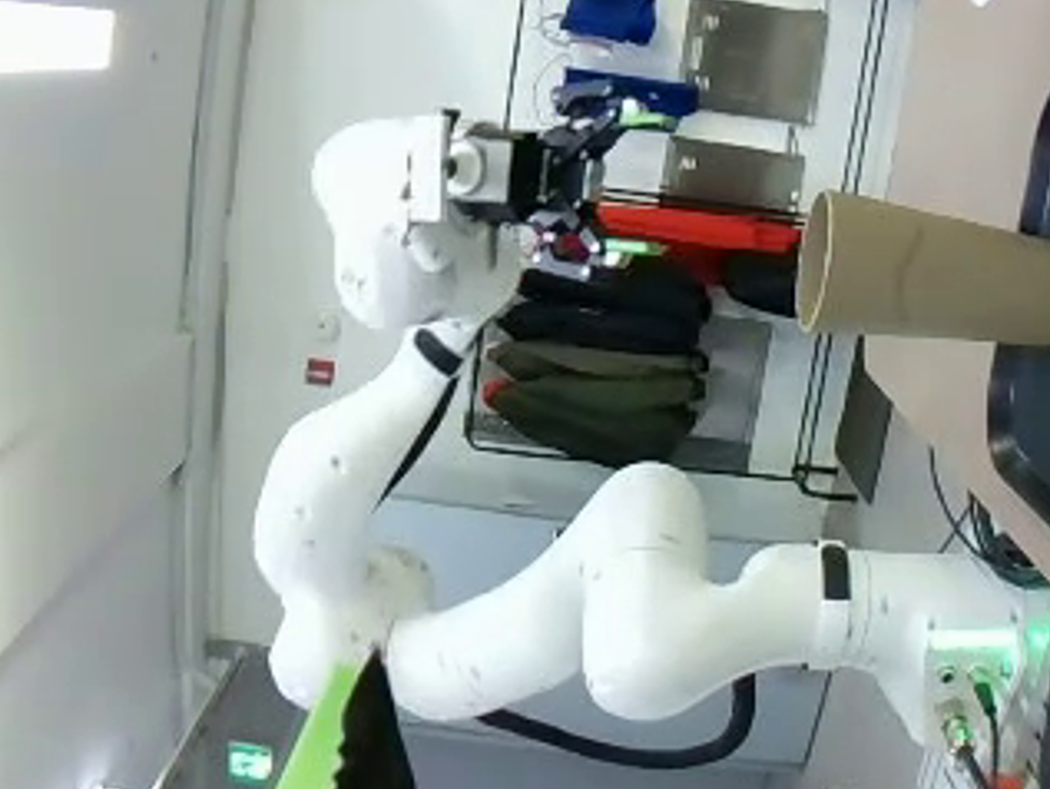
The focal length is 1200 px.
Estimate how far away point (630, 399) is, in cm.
416.2
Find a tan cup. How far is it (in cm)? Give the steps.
Position in the image: (889, 270)
Edges: (933, 337), (941, 217)
Span in the image = √((941 − 933)² + (337 − 217)²) = 120 px
Actual span ≈ 7.0 cm
Depth = focal length × actual span / span in the image = 1200 × 7.0 / 120 = 70.0 cm
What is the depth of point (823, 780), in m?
4.319
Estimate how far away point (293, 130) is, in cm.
434.8
